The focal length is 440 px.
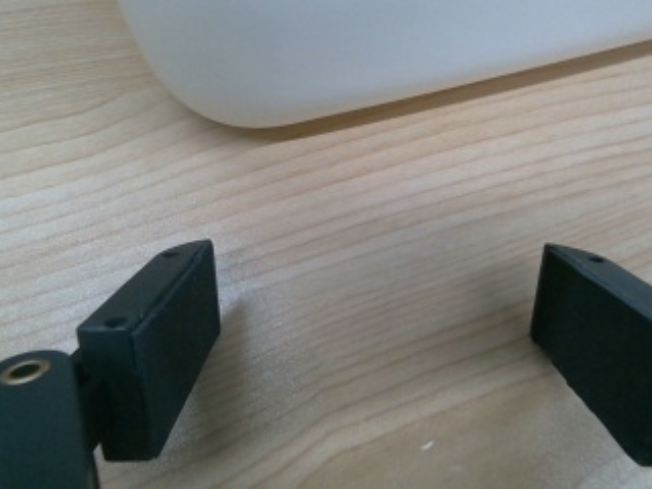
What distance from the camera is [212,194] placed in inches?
4.81

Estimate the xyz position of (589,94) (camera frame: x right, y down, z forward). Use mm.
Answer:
(85, -48, 140)

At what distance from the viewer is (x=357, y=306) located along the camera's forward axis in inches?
4.19

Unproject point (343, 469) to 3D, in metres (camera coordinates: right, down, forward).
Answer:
(0.004, 0.046, 0.089)

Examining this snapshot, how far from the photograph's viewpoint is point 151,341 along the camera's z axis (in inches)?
2.54

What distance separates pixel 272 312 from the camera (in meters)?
0.11

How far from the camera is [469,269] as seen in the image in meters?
0.11

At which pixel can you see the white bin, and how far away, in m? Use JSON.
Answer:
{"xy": [392, 51], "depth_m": 0.109}

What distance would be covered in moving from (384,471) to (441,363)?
26 mm

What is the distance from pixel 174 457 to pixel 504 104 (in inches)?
5.21

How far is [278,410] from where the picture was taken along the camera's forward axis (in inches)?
3.75

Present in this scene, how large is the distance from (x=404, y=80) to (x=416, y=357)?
72mm

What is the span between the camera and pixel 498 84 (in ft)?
0.47

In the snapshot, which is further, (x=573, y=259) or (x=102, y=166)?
(x=102, y=166)

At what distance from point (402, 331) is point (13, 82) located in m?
0.14

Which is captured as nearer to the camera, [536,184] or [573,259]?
[573,259]

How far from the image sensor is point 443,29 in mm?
107

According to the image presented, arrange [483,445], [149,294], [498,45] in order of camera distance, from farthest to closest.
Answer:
1. [498,45]
2. [483,445]
3. [149,294]
